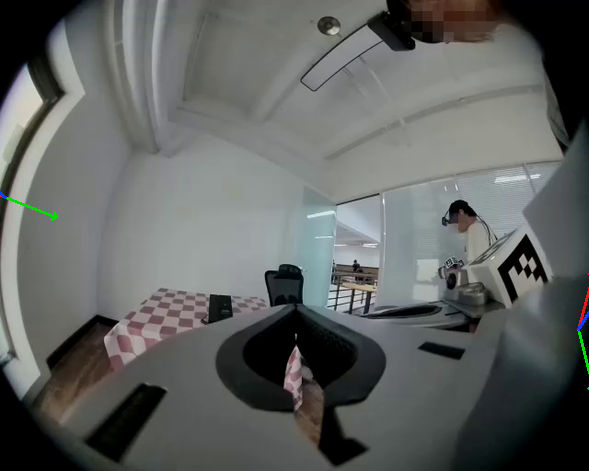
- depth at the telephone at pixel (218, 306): 62 cm
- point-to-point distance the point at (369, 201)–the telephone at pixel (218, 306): 266 cm
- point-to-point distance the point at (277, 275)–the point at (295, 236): 79 cm
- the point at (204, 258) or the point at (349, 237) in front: The point at (204, 258)
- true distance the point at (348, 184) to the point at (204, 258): 268 cm
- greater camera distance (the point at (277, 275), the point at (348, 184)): The point at (348, 184)
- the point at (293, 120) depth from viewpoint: 210 cm
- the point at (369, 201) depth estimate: 234 cm
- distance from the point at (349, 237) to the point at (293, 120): 325 cm
